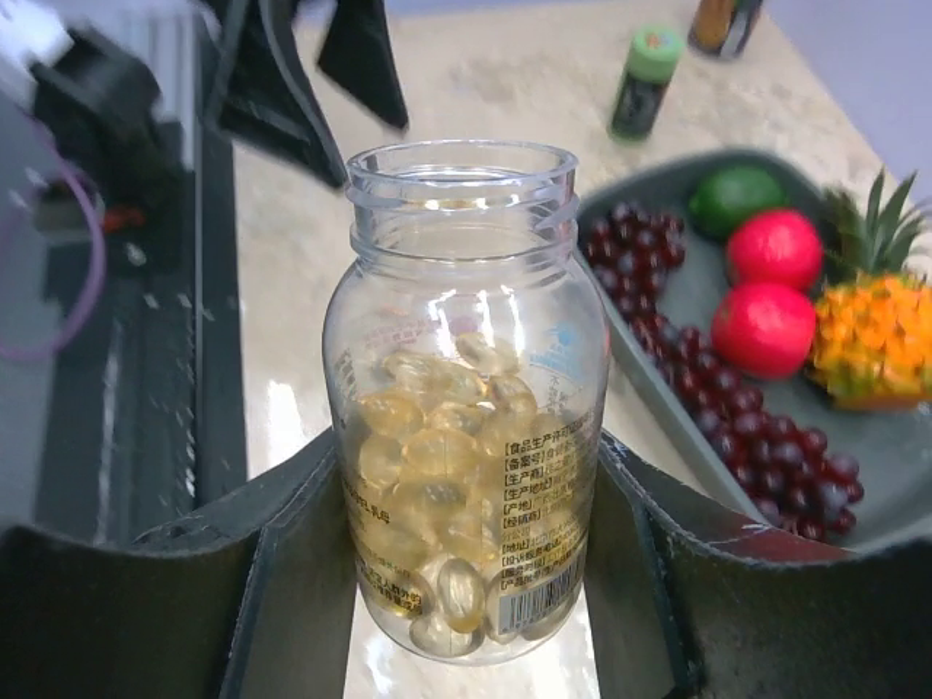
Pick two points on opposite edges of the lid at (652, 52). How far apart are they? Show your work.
Actual span ≈ 4.8 cm
Opposite edges: (631, 44), (677, 62)
Apparent span = √((677 − 631)² + (62 − 44)²) = 49 px
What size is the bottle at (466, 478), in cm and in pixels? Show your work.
Actual span ≈ 9.9 cm
Opposite edges: (466, 140), (466, 663)
Apparent span = 663 − 140 = 523 px
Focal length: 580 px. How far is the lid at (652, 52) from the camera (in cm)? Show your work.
Depth = focal length × actual span ÷ apparent span = 580 × 4.8 ÷ 49 = 56.8 cm
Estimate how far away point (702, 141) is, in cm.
63.9
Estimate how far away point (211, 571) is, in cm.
6.1
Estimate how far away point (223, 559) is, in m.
0.06
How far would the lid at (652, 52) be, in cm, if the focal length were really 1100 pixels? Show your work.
Depth = focal length × actual span ÷ apparent span = 1100 × 4.8 ÷ 49 = 107.8 cm
